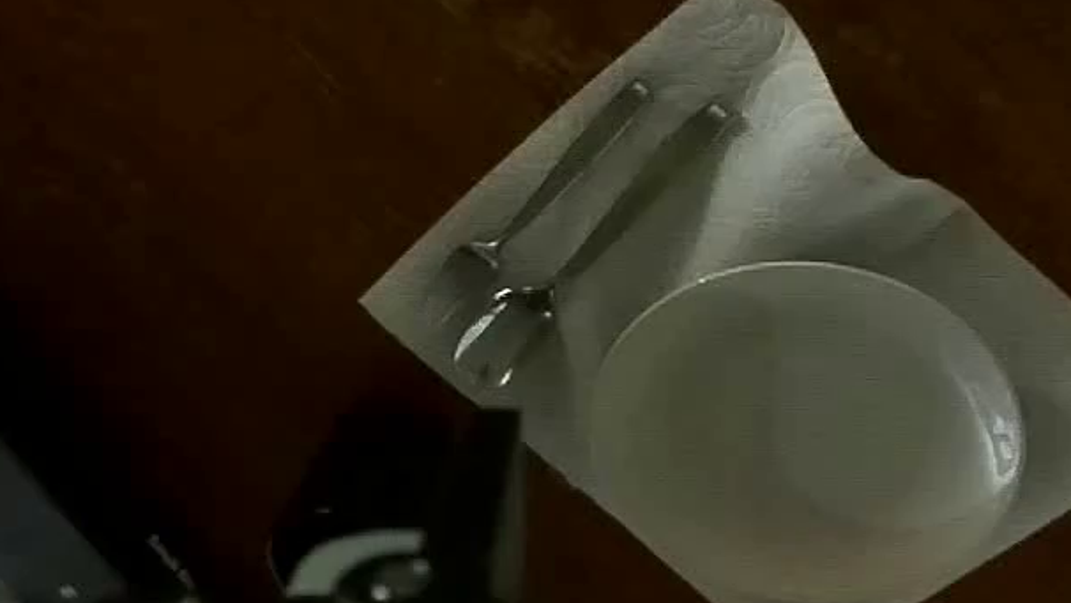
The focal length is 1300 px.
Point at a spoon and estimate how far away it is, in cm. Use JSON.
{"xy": [506, 329], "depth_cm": 66.6}
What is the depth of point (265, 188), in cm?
66.6
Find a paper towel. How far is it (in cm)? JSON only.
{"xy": [789, 197], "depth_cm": 58.9}
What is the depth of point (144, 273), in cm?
71.1
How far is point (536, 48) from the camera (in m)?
0.60
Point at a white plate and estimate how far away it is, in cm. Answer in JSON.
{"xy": [803, 409], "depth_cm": 66.6}
